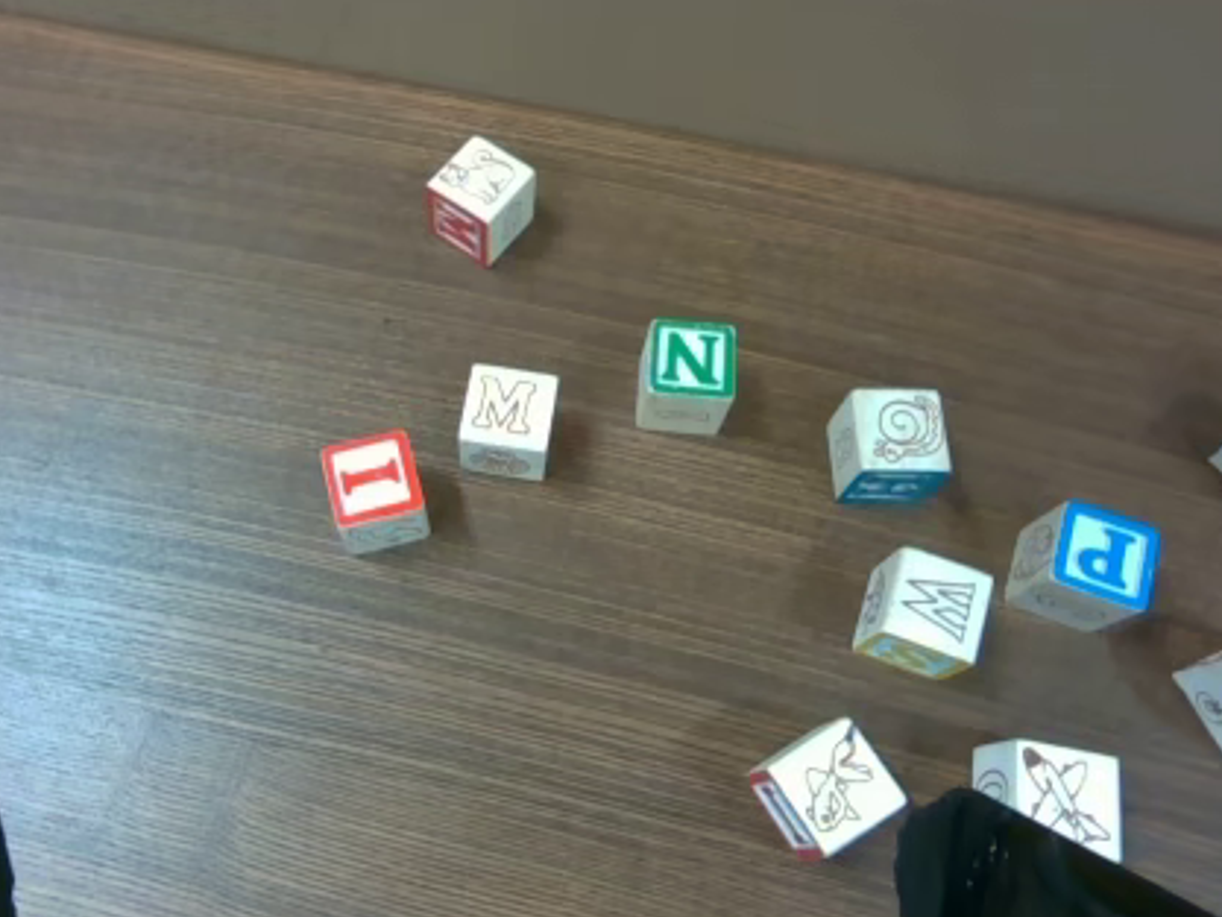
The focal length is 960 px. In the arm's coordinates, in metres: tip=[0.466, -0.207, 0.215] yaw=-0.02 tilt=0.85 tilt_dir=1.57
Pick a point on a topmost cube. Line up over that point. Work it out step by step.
Topmost cube: at (479, 186)
Where the gripper would land: (480, 878)
Offset right in the image ≈ -0.002 m
Offset up in the image ≈ 0.244 m
Image right, in the arm's axes = (cos(yaw), sin(yaw)) = (cos(-0.02), sin(-0.02)) = (1.000, -0.020)
Image up, in the arm's axes = (-sin(yaw), cos(yaw)) = (0.020, 1.000)
Move = offset right · image right + offset up · image up = -0.002 · (1.000, -0.020) + 0.244 · (0.020, 1.000) = (0.003, 0.244) m
New position = tip + move = (0.466, -0.207) + (0.003, 0.244) = (0.469, 0.037) m
Length of the move = √(0.003² + 0.244²) = 0.244 m
Lined up before the move (within 0.02 m)? 0.244 ≥ 0.02, so no
